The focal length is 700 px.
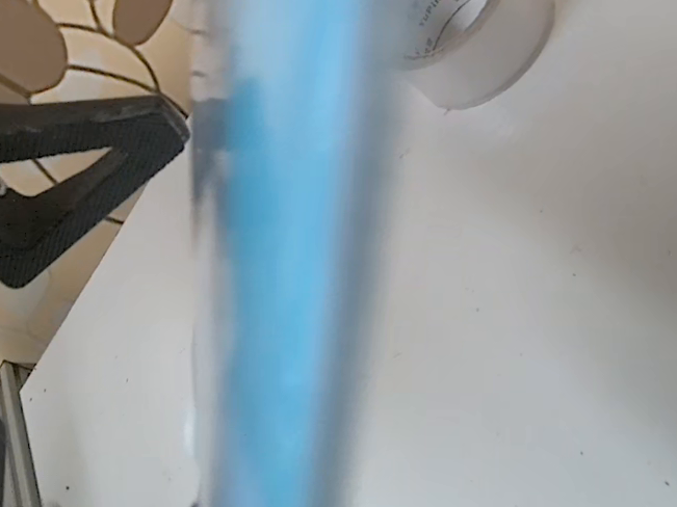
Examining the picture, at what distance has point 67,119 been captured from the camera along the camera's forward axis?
0.164m

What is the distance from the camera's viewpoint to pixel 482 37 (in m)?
0.389

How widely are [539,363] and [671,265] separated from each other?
2.65 inches

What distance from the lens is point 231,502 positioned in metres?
0.097

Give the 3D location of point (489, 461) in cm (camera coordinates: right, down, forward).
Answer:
(6.4, 8.3, 33.9)

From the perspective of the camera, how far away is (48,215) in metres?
0.179

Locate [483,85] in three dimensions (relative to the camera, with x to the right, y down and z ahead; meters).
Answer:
(0.081, -0.092, 0.407)

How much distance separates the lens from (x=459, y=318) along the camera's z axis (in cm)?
37.5

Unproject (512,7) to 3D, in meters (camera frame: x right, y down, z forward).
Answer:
(0.094, -0.128, 0.386)

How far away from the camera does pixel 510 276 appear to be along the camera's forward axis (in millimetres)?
363

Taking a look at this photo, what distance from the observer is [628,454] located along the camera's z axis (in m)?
0.301

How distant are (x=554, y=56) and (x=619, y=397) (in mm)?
171

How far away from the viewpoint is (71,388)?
64.8 centimetres

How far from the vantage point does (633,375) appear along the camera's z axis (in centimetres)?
30.9

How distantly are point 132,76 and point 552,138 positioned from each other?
487 millimetres
